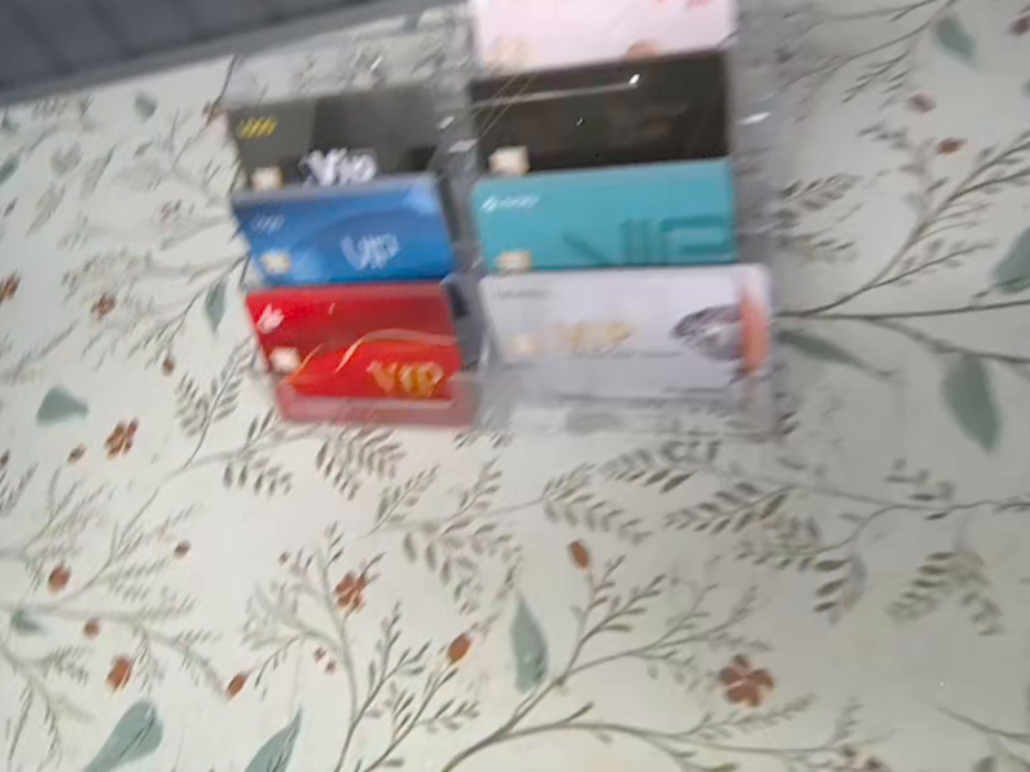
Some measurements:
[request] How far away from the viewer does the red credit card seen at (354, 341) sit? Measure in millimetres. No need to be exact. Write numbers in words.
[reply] Three hundred thirty-two millimetres
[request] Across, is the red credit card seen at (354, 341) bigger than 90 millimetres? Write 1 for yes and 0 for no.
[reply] 0
